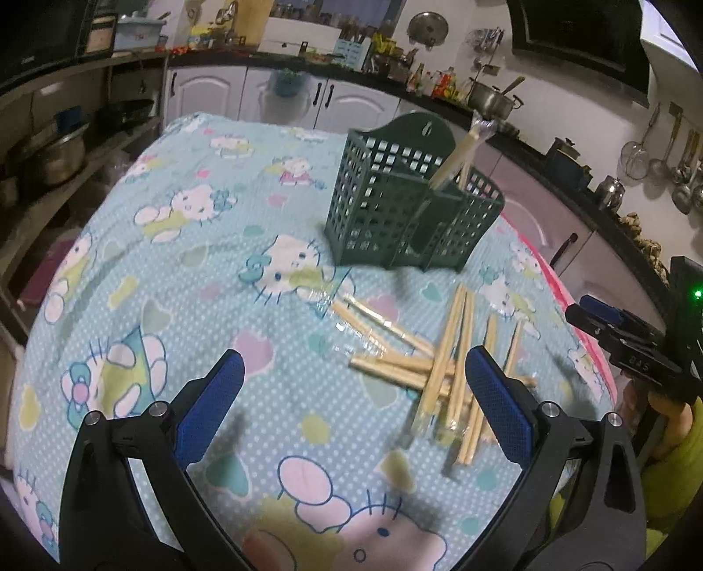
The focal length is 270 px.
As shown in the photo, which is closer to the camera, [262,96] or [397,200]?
[397,200]

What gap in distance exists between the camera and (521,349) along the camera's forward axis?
10.22 inches

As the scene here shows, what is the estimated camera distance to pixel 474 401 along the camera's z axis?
181mm

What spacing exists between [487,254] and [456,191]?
183 millimetres

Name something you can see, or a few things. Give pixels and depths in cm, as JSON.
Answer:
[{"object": "table", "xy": [154, 272], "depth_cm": 19.2}]

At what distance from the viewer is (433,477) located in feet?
0.470

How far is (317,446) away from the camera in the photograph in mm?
144

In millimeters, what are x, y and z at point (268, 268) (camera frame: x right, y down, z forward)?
(-75, -10, 238)

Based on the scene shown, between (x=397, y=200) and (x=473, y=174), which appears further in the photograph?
(x=473, y=174)

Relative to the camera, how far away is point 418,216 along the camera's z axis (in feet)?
0.837

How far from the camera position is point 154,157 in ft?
1.088

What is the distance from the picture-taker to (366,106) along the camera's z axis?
1.222 metres

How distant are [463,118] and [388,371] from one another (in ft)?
3.290

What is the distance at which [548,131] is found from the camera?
0.924 metres

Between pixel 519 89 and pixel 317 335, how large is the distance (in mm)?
1711

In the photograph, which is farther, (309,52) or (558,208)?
(309,52)

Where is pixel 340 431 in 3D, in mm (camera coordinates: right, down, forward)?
(-7, 98, 155)

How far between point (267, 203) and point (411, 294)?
201 mm
